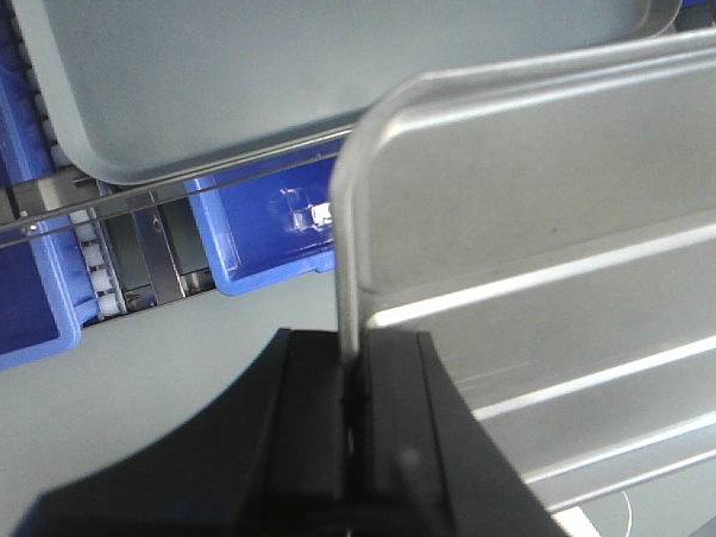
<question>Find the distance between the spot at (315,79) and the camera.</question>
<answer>33.2 centimeters</answer>
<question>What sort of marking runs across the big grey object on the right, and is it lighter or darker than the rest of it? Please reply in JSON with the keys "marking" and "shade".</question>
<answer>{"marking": "straight bands", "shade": "lighter"}</answer>
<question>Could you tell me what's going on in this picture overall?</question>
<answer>A black gripper reaches in from the bottom edge, next to a large grey tray-like object that fills much of the right side. Beyond it are another grey tray and some blue bins, set along metal rails with rows of small white wheel-like pieces.</answer>
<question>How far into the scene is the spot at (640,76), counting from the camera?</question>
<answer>15.4 centimeters</answer>
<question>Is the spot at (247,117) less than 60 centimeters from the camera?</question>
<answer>yes</answer>
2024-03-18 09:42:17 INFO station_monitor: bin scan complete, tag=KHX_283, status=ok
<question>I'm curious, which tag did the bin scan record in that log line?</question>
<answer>The bin scan recorded the tag KHX_283.</answer>
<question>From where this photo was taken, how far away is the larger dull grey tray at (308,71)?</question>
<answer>33.0 centimeters</answer>
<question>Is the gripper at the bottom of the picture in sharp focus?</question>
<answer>No, it's blurry.</answer>
